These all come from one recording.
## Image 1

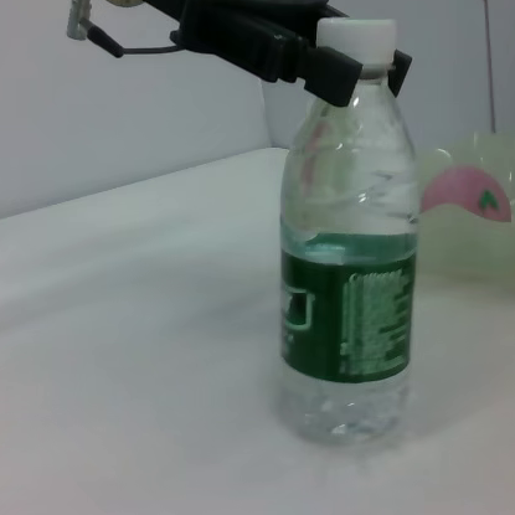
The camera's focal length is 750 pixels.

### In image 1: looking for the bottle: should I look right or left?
Right

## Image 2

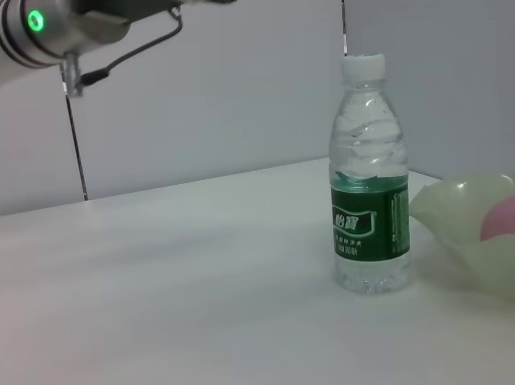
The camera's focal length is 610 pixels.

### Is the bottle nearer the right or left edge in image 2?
Right

